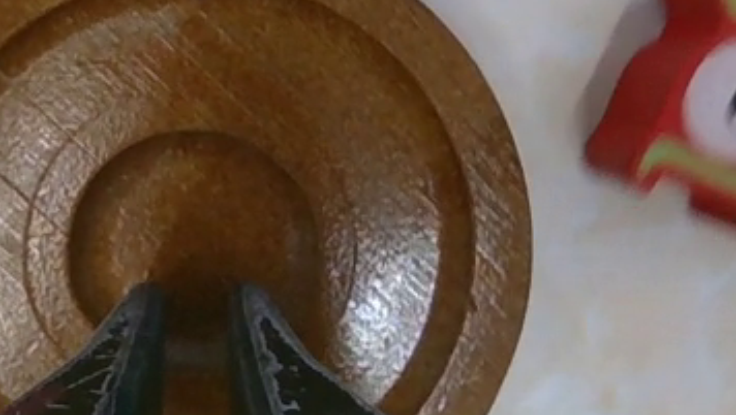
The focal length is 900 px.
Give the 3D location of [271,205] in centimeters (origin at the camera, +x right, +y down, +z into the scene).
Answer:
(-1.6, 0.0, 14.4)

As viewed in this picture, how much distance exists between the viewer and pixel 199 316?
5.82 inches

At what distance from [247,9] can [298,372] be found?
6.2 centimetres

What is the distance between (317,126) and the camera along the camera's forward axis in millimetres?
142

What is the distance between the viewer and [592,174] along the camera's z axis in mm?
160

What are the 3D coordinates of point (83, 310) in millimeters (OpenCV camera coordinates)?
(-47, 17, 144)

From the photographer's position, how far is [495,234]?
147 millimetres

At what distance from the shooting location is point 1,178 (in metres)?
0.139

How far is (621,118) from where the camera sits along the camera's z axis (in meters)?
0.152

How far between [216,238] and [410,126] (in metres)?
0.036

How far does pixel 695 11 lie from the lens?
0.480 feet

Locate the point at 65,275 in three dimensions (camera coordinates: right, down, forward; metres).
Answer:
(-0.050, 0.011, 0.142)

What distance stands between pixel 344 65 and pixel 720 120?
0.057 metres

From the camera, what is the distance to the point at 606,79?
15.8cm

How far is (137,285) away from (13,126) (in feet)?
0.108

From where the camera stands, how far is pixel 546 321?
6.45 inches

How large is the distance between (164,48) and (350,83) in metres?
0.030

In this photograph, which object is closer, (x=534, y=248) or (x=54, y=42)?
(x=54, y=42)

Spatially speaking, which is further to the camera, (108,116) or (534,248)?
(534,248)

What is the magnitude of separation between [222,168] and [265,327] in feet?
0.110
